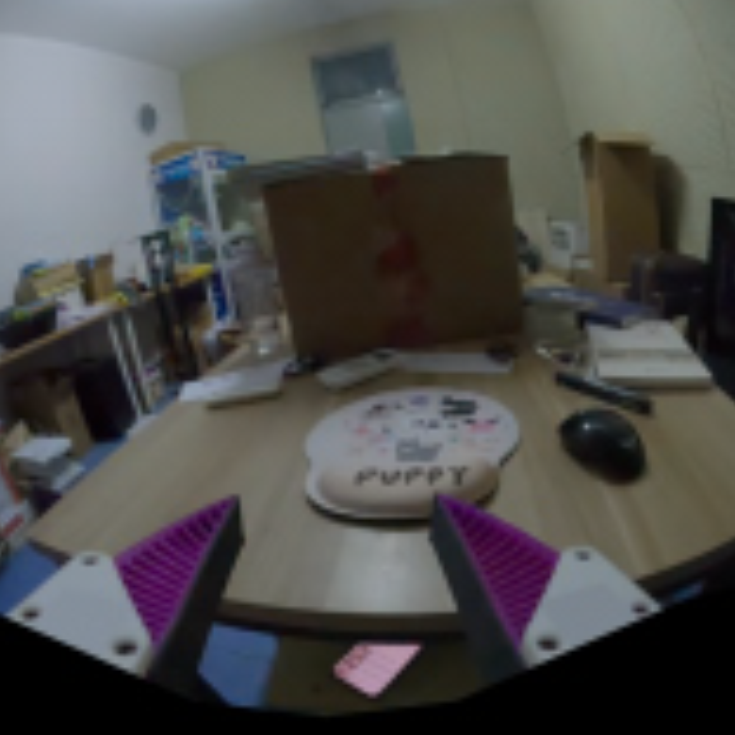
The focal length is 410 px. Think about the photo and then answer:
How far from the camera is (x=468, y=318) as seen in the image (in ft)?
2.293

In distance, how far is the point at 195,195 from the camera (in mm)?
3160

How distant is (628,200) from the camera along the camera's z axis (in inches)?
68.59

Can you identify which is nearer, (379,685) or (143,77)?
(379,685)

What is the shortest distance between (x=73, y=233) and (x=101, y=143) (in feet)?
2.879

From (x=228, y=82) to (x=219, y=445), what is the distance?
14.712ft

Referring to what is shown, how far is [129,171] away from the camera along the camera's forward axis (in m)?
2.805

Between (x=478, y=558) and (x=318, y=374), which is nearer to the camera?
(x=478, y=558)

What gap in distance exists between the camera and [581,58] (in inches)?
86.11

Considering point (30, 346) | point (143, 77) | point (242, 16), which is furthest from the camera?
point (143, 77)

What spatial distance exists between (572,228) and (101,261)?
351.0 cm

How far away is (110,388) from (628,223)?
120.39 inches

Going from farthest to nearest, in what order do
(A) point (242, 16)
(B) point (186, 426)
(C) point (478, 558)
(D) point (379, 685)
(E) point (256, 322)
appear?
(A) point (242, 16) > (E) point (256, 322) > (B) point (186, 426) > (D) point (379, 685) > (C) point (478, 558)

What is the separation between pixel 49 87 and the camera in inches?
67.24

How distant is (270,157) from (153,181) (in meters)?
1.221

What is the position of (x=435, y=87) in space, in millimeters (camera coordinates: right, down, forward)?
(722, -2625, 3210)

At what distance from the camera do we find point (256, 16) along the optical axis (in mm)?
2635

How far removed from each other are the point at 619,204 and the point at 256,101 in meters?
3.562

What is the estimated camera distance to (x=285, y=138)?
361.1cm

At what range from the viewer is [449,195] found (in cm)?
62.0

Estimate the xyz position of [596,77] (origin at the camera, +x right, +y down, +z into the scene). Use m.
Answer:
(1.793, -2.084, 2.094)

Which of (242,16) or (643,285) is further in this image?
(242,16)

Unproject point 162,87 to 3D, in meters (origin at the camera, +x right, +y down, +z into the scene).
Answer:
(-2.062, -2.908, 3.134)
